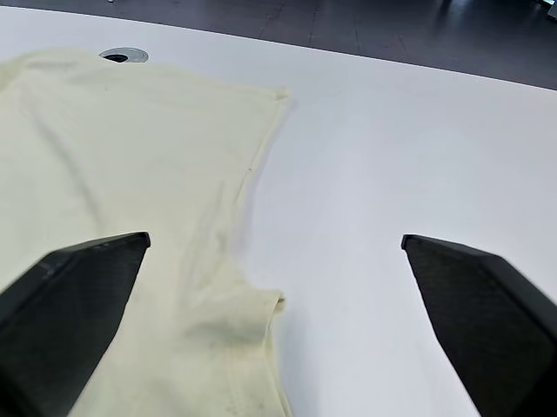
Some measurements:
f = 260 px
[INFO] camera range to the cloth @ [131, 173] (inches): 9
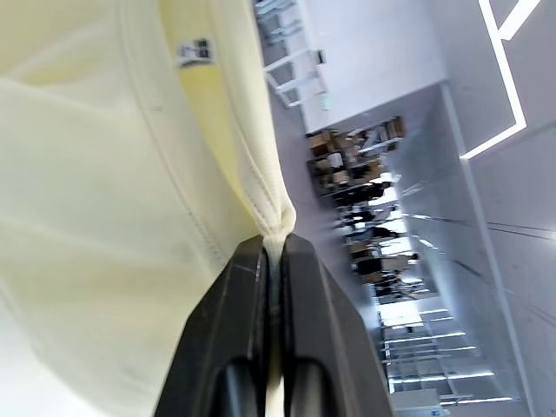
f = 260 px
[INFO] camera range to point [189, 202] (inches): 4
